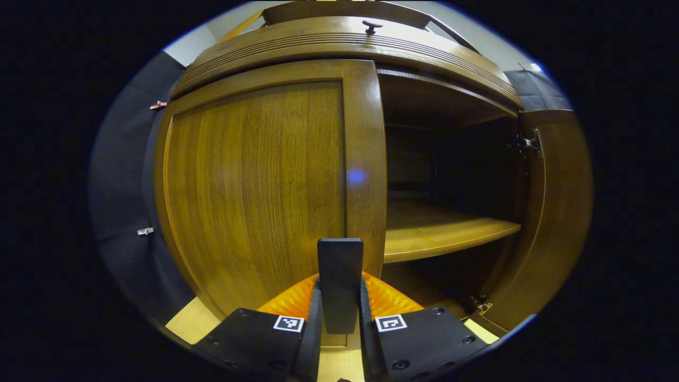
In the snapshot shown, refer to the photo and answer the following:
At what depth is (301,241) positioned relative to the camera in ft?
0.48

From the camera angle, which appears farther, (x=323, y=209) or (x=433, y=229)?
(x=433, y=229)

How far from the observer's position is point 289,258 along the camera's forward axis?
0.15m

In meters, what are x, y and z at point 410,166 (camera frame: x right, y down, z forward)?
(0.233, -0.102, 0.506)

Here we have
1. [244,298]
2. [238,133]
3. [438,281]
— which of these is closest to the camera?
[238,133]

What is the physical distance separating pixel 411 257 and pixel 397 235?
0.170 ft

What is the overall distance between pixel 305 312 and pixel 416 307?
2.63 inches

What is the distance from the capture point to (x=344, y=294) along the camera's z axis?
10.9cm

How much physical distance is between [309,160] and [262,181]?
47mm

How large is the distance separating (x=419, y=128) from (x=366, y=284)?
21.28 inches

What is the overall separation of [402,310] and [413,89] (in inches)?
10.45

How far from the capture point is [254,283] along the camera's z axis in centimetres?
15.2

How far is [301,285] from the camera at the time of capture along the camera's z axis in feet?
0.38

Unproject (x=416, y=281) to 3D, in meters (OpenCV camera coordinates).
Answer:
(0.250, 0.314, 0.431)

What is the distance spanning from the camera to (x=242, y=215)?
0.463 ft

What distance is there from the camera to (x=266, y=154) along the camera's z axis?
135 millimetres

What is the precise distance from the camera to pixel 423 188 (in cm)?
51.3

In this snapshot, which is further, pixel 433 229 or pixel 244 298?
pixel 433 229

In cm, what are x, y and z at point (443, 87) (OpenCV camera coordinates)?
(13.2, -15.2, 14.0)

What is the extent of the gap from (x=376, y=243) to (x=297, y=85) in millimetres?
184

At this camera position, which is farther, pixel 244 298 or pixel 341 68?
pixel 244 298

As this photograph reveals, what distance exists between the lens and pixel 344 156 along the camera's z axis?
0.14 meters

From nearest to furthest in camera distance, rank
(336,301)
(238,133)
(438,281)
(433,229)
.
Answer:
1. (336,301)
2. (238,133)
3. (433,229)
4. (438,281)
